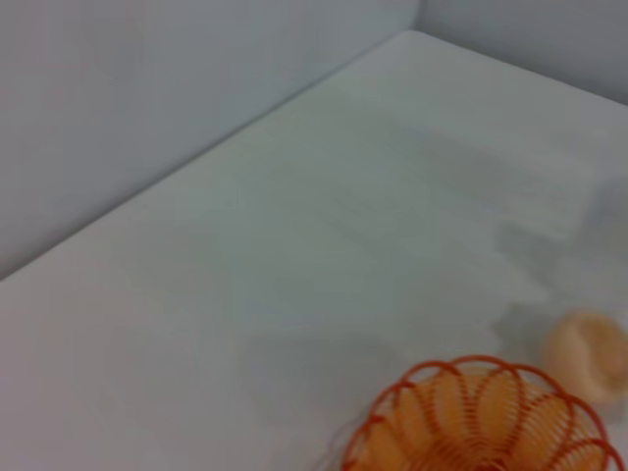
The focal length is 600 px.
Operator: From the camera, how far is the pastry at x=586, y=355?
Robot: About 390 mm from the camera.
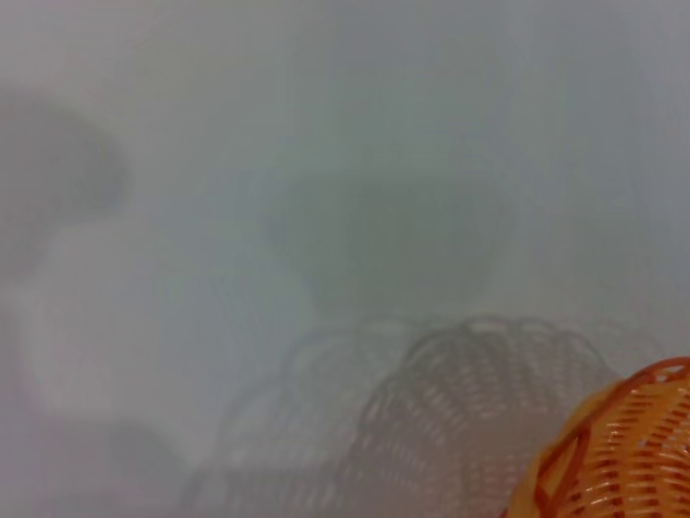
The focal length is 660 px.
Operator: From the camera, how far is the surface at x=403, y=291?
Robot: About 247 mm from the camera.
